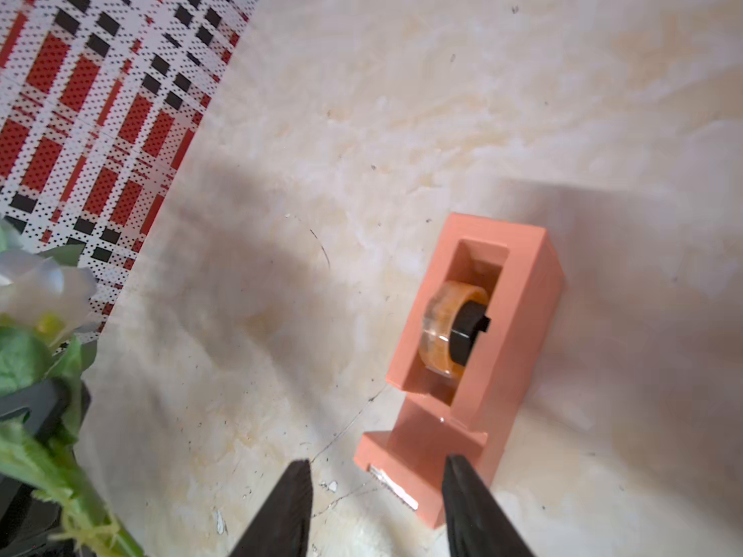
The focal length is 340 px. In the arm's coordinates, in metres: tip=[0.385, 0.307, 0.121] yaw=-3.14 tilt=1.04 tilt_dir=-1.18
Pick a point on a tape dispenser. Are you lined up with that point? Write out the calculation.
Tape dispenser: pixel (477, 332)
Going straight down, the gripper lands at: (436, 486)
Error right in the picture ≈ 0.023 m
Error up in the picture ≈ 0.052 m
Picture right, in the arm's axes = (cos(yaw), sin(yaw)) = (cos(-3.14), sin(-3.14)) = (-1.000, -0.002)
Picture up, in the arm's axes = (-sin(yaw), cos(yaw)) = (0.002, -1.000)
Move = error right × picture right + error up × picture up = 0.023 × (-1.000, -0.002) + 0.052 × (0.002, -1.000) = (-0.023, -0.052) m
New position = tip + move = (0.385, 0.307) + (-0.023, -0.052) = (0.362, 0.255) m
Distance to move = √((-0.023)² + (-0.052)²) = 0.057 m
Lined up (within 0.02 m)? 0.057 ≥ 0.02, so no
